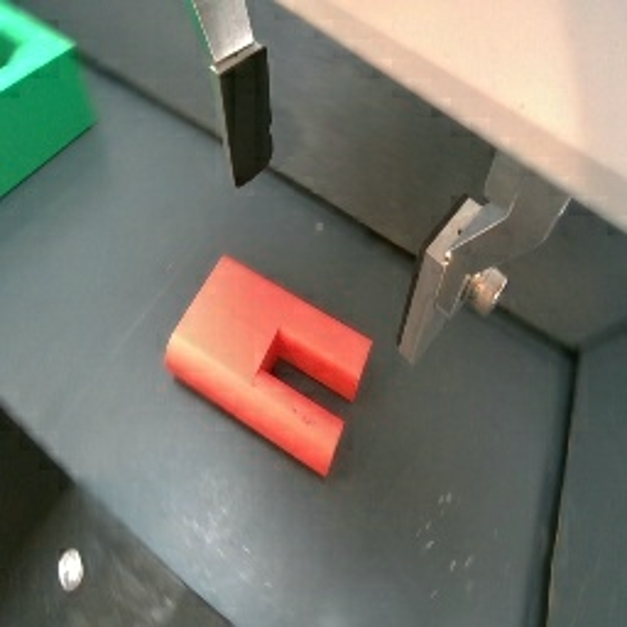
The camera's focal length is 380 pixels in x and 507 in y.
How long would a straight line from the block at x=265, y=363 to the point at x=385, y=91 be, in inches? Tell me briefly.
approx 6.6 inches

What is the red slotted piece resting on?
A dark grey surface

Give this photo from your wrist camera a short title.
Gripper above a bin of blocks

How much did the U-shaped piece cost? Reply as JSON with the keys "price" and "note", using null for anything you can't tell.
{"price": null, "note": "The photo doesn't show what it cost."}

